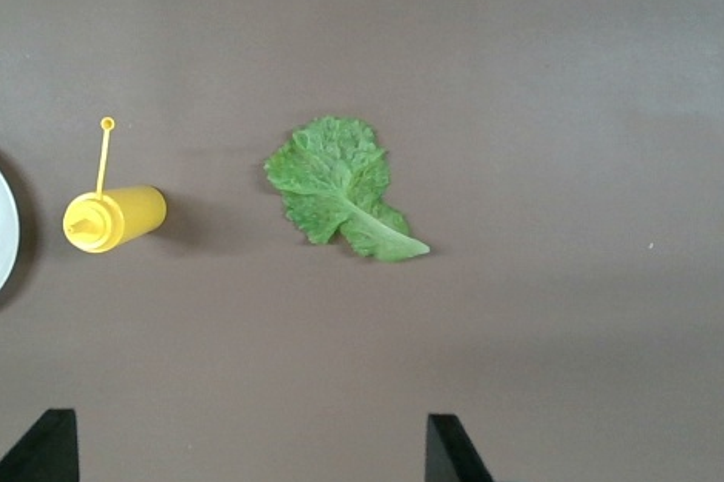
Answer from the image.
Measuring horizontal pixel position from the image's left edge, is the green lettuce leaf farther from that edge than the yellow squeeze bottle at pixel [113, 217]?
Yes.
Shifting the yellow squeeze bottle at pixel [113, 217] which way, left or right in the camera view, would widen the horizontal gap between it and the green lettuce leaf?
Left.
